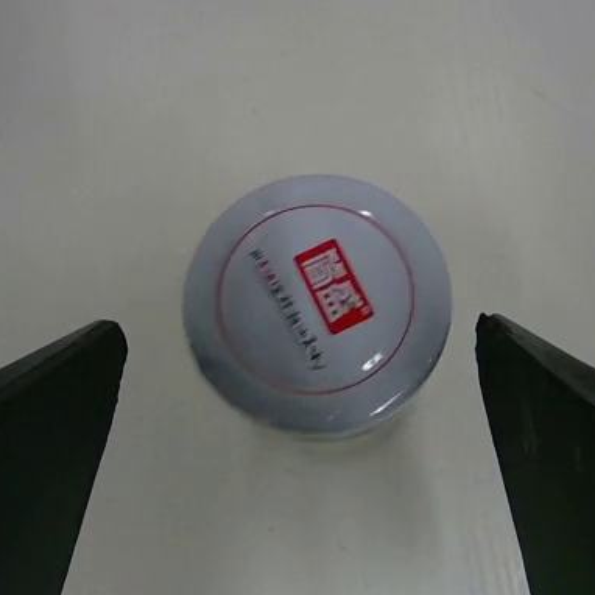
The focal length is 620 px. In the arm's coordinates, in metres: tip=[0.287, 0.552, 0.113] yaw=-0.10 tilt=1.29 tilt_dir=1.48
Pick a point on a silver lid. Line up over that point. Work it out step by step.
Silver lid: at (320, 306)
Spot straight below the gripper: (299, 331)
Offset right in the picture ≈ 0.005 m
Offset up in the picture ≈ 0.001 m
Picture right, in the arm's axes = (cos(yaw), sin(yaw)) = (cos(-0.10), sin(-0.10)) = (0.995, -0.100)
Picture up, in the arm's axes = (-sin(yaw), cos(yaw)) = (0.100, 0.995)
Move = offset right · picture right + offset up · picture up = 0.005 · (0.995, -0.100) + 0.001 · (0.100, 0.995) = (0.005, 0.000) m
New position = tip + move = (0.287, 0.552) + (0.005, 0.000) = (0.292, 0.552) m
Distance to move = √(0.005² + 0.000²) = 0.005 m
Lined up already (within 0.02 m)? 0.005 < 0.02, so yes
